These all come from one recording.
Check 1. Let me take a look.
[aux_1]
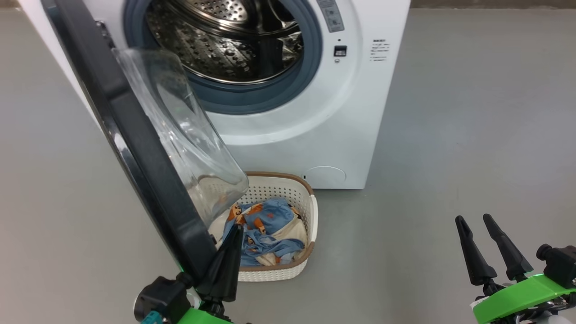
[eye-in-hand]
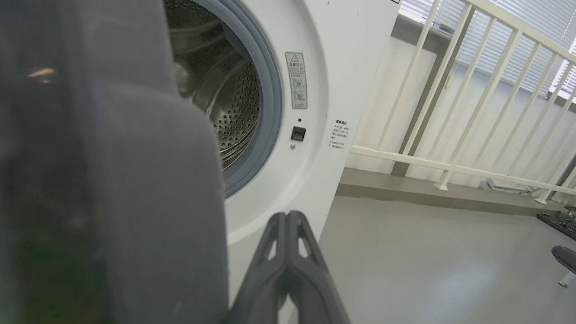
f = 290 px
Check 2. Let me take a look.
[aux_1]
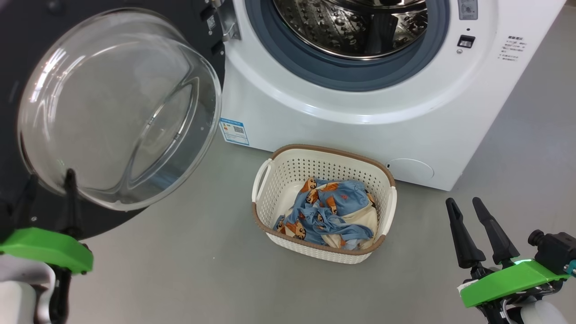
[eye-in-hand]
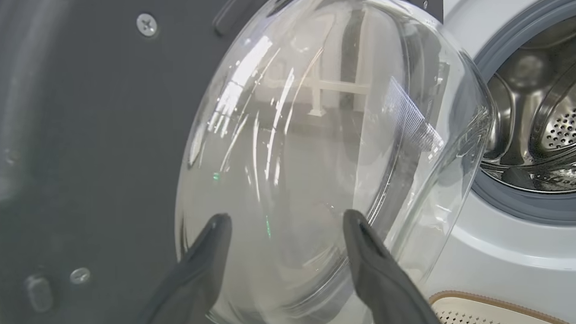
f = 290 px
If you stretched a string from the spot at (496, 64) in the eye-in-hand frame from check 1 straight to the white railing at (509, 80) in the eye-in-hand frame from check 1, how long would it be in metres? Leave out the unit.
0.11
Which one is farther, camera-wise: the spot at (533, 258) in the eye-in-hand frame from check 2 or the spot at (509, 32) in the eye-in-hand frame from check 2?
spot at (533, 258) in the eye-in-hand frame from check 2
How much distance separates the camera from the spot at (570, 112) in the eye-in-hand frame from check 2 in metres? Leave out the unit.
0.53
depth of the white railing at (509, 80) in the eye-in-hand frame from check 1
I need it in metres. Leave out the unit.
1.23
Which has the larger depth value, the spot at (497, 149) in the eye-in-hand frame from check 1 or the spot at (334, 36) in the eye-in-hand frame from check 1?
spot at (497, 149) in the eye-in-hand frame from check 1
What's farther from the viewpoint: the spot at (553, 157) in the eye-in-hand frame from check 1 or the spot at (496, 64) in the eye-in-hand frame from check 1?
spot at (553, 157) in the eye-in-hand frame from check 1
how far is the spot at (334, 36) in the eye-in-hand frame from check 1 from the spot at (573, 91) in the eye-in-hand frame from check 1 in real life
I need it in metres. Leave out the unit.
1.60
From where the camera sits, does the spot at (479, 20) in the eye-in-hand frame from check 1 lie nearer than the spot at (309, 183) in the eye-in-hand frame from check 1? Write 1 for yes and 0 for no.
0
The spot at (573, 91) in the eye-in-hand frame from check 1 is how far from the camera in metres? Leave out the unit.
1.30
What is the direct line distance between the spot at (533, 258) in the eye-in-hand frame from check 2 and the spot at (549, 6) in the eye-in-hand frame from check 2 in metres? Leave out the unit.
0.34
